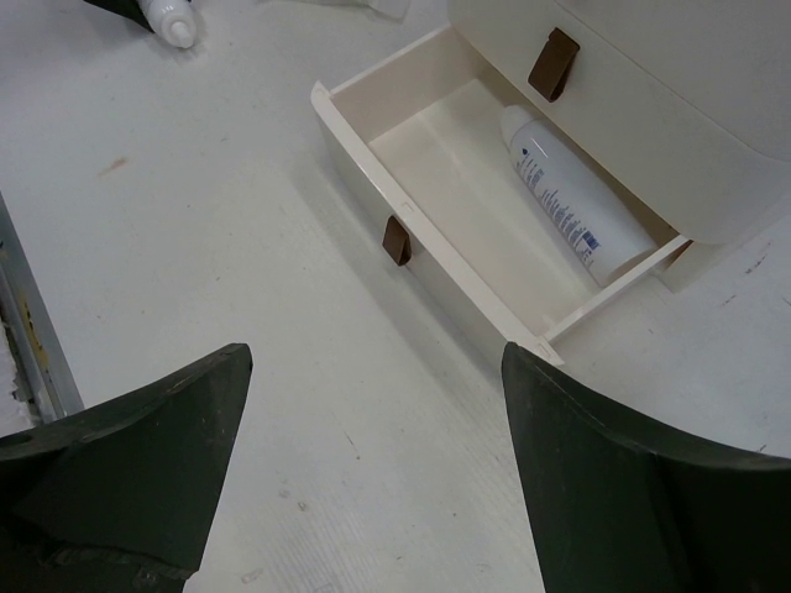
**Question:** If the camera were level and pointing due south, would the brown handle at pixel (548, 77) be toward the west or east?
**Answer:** West.

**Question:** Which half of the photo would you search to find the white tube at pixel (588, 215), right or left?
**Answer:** Right.

